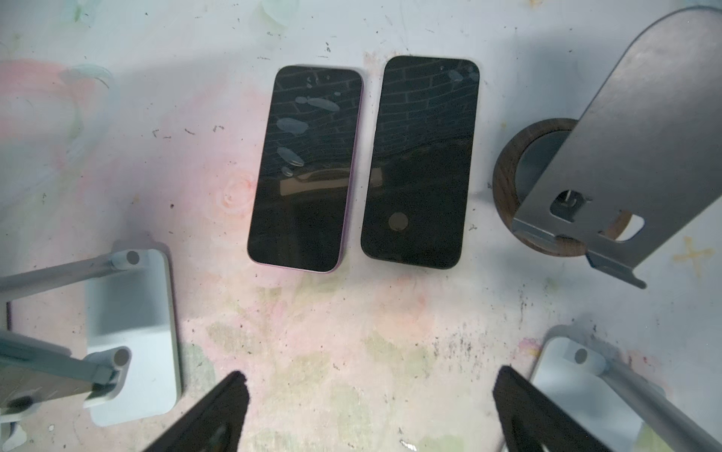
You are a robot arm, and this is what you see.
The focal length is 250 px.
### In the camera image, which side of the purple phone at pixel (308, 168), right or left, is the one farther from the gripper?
Left

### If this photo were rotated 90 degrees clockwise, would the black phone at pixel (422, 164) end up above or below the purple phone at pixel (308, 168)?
Below

